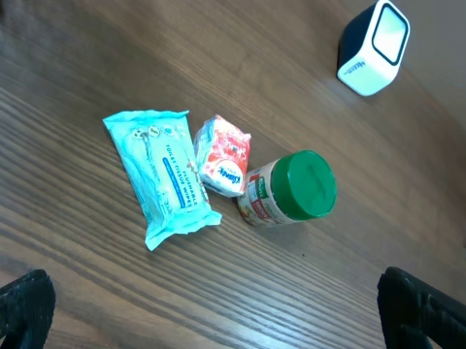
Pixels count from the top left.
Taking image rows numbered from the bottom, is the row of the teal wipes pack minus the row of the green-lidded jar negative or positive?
positive
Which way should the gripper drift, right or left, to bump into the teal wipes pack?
left
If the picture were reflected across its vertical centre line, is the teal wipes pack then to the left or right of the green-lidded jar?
right
